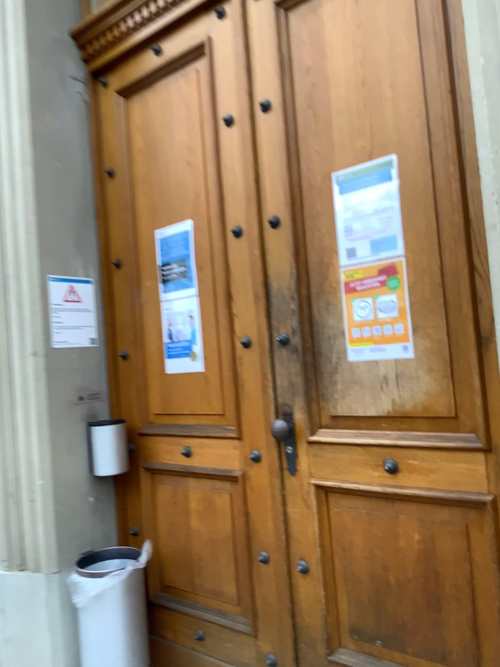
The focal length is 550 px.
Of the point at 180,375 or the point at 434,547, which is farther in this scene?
the point at 180,375

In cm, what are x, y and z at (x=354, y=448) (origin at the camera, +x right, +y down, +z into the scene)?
(33, 38, 172)

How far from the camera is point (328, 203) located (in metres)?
1.76

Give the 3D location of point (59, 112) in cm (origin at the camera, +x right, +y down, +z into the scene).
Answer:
(-81, -92, 236)

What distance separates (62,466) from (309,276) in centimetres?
126

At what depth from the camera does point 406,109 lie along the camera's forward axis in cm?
162

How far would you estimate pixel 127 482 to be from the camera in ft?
7.93

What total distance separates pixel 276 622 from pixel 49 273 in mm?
1576

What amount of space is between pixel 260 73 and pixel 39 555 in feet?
6.62

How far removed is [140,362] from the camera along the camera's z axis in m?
2.37

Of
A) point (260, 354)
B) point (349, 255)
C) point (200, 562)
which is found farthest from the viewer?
point (200, 562)

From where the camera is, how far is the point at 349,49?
5.73 ft

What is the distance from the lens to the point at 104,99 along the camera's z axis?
249 centimetres

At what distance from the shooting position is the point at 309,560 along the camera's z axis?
185 centimetres

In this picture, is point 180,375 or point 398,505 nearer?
point 398,505

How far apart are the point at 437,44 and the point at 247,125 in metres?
0.69

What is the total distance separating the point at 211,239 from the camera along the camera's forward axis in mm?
2094

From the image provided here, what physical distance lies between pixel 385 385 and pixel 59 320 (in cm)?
135

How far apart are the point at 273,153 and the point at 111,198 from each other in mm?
898

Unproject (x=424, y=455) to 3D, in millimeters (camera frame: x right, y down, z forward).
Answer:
(503, 371, 1575)

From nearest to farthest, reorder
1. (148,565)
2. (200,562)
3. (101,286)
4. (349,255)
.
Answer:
1. (349,255)
2. (200,562)
3. (148,565)
4. (101,286)

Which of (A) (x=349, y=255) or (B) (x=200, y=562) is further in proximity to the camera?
(B) (x=200, y=562)

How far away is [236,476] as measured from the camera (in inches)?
79.6
